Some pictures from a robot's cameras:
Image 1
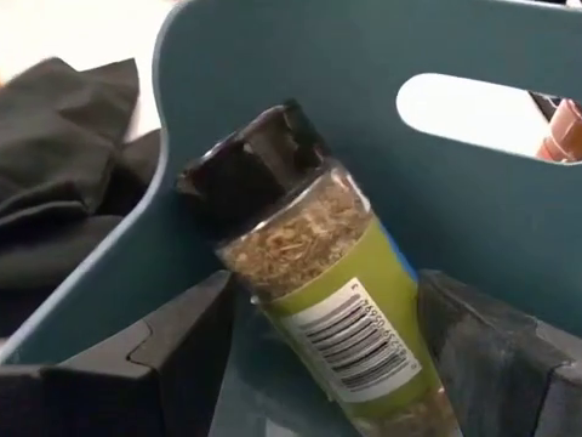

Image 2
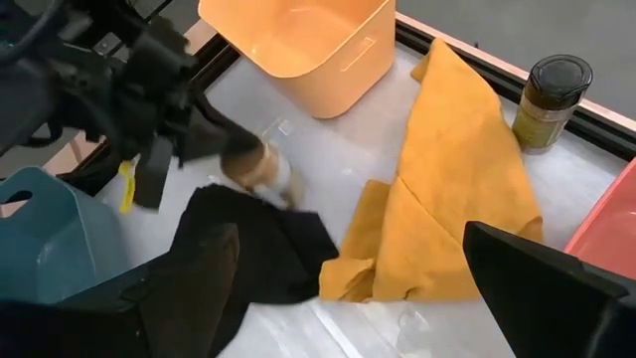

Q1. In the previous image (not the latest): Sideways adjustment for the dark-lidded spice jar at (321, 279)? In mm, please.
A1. Left 3 mm.

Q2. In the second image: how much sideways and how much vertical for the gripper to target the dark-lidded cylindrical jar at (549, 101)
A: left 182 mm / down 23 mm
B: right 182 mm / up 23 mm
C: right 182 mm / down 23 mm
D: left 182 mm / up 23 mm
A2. B: right 182 mm / up 23 mm

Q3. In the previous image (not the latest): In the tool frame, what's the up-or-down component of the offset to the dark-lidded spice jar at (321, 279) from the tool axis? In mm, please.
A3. Up 9 mm.

